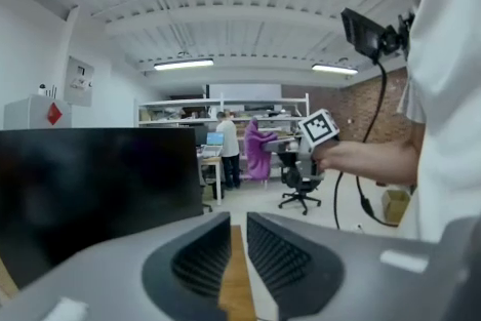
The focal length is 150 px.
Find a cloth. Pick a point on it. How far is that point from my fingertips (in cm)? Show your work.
Where the fingertips would meet: pixel (240, 210), depth ≈ 11.0 cm
Cloth: pixel (257, 158), depth ≈ 41.6 cm
Forward = object depth - fingertip depth = 41.6 - 11.0 = 30.6 cm
Right of the fingertips ≈ 6.9 cm
Down from the fingertips ≈ -0.1 cm
Total distance = √(forward² + right² + down²) = √(30.6² + 6.9² + (-0.1)²) = 31.4 cm
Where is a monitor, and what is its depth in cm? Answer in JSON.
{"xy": [105, 178], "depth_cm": 25.9}
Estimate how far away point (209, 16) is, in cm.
160.8
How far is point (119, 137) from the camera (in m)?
0.298
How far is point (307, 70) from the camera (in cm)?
327.2
